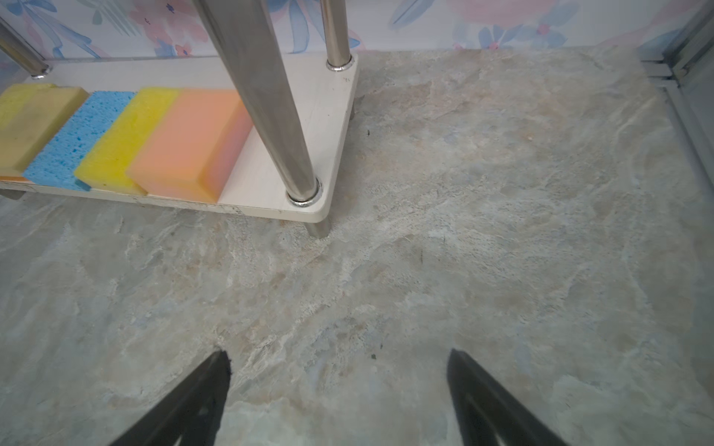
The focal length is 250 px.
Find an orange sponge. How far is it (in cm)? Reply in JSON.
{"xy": [184, 161], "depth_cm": 19.8}
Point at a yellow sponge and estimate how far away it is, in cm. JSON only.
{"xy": [105, 163], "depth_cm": 23.0}
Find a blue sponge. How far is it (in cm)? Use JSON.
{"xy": [50, 171], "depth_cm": 24.7}
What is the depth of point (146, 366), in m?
0.229
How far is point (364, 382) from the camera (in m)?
0.198
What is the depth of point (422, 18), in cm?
36.3
